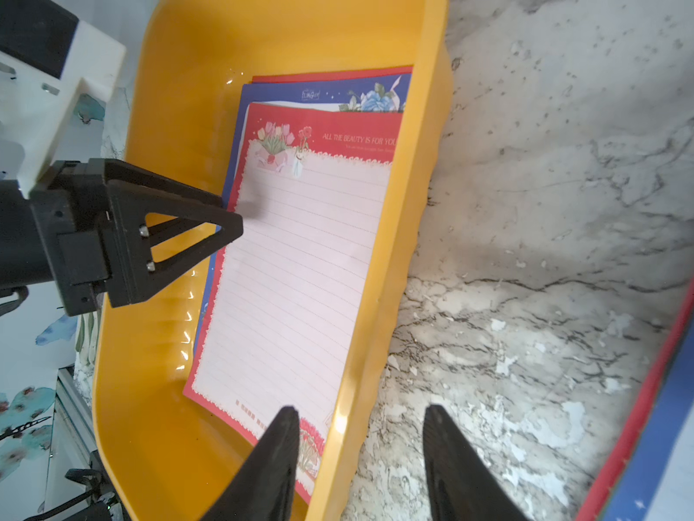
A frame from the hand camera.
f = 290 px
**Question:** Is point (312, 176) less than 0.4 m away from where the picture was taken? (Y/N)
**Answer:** Y

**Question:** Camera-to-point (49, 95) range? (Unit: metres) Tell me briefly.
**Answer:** Somewhere near 0.139 m.

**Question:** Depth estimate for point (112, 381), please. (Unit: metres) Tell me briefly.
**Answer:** 0.265 m or so.

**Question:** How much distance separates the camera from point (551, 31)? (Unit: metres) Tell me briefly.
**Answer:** Around 0.142 m.

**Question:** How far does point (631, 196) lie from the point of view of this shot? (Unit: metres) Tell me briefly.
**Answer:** It's roughly 0.124 m from the lens.

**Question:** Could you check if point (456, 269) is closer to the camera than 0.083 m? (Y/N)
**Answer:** N

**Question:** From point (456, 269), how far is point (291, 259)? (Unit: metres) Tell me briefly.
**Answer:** Straight line: 0.119 m.

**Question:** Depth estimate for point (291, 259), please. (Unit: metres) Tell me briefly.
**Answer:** Looks like 0.222 m.

